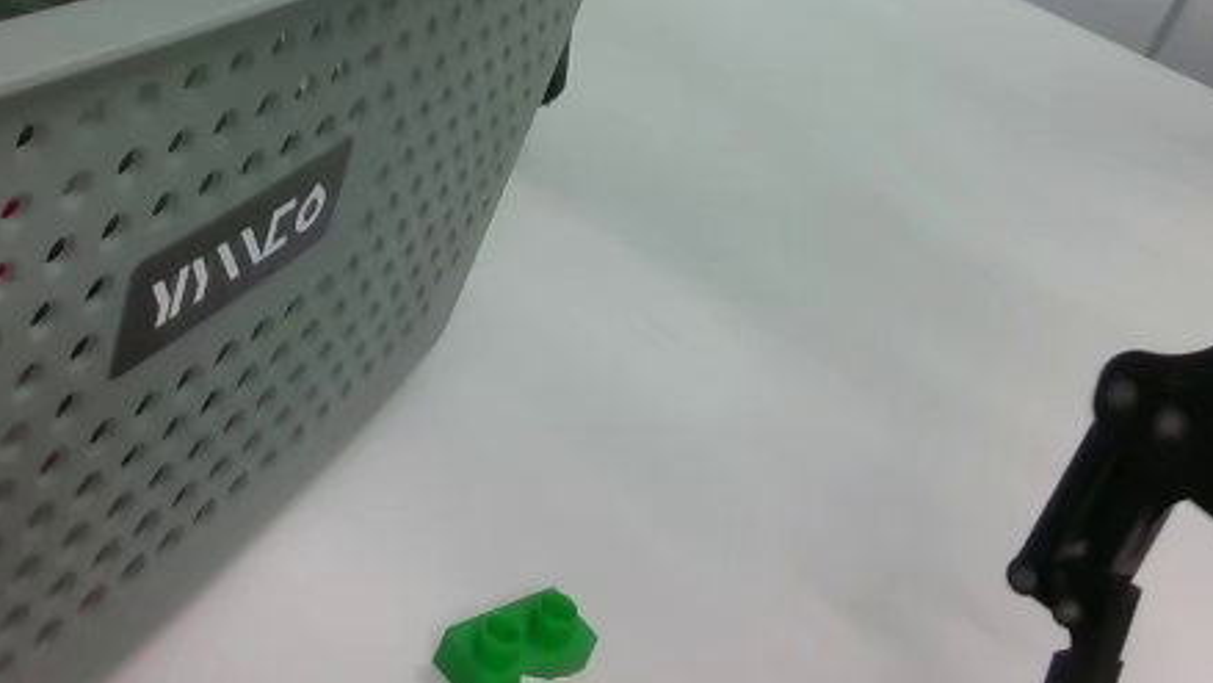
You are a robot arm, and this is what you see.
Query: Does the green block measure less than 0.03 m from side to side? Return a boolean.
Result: true
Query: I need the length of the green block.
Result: I make the green block about 0.031 m.
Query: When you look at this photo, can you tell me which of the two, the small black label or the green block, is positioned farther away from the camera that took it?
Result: The green block sits farther back.
